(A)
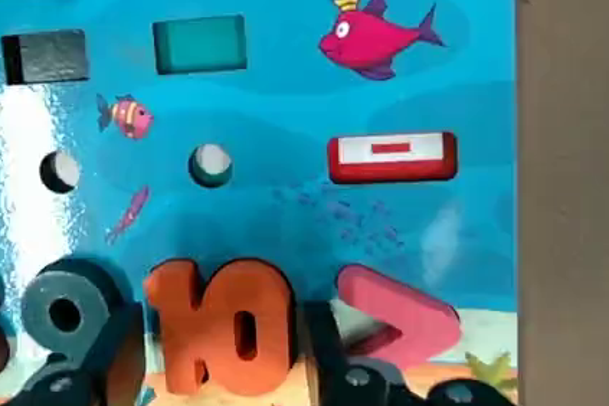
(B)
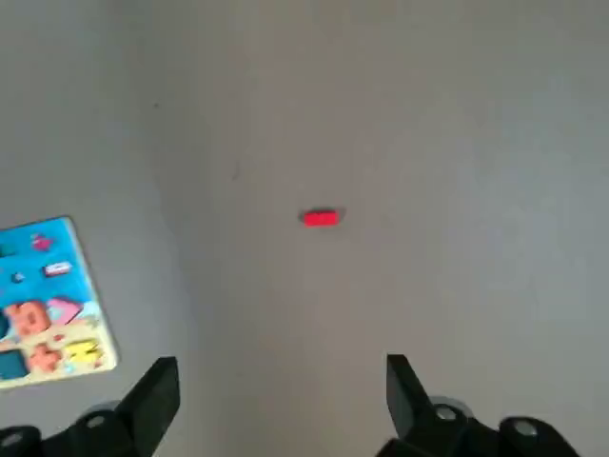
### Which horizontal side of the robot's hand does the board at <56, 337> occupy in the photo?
left

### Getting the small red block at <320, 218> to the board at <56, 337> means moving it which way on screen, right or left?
left

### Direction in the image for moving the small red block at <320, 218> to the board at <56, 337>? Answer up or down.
down

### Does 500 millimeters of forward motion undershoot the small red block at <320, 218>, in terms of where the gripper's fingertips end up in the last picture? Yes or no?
No

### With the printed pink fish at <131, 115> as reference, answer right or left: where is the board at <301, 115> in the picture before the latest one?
right

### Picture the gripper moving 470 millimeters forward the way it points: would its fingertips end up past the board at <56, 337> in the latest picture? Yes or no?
Yes

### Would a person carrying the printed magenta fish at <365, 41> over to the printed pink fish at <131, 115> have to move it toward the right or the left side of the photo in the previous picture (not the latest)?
left

